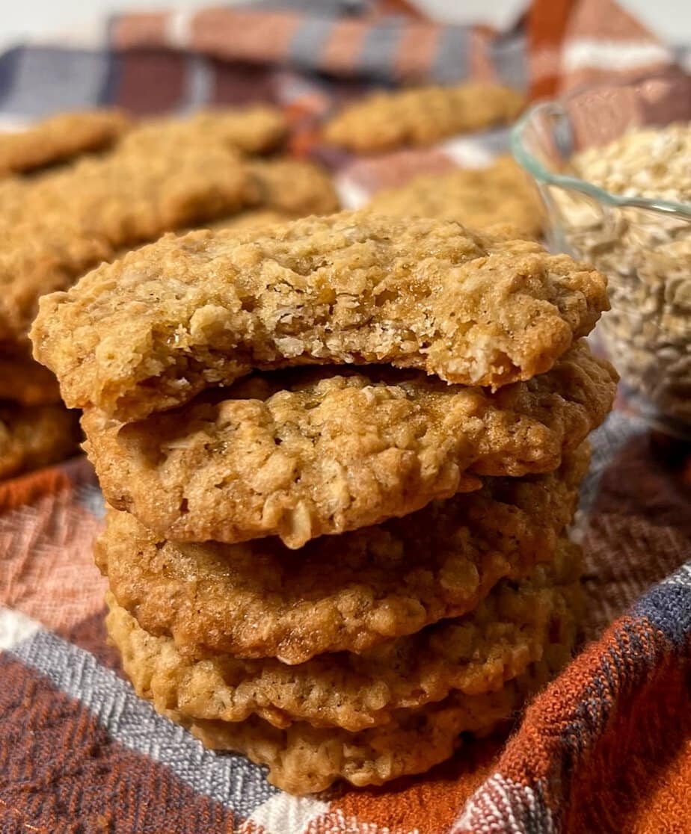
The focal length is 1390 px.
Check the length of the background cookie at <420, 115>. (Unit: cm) 6.5 cm
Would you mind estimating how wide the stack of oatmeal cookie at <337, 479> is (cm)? 7.8 cm
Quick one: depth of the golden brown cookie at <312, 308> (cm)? 18.9 cm
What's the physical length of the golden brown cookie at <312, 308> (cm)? 7.8 cm
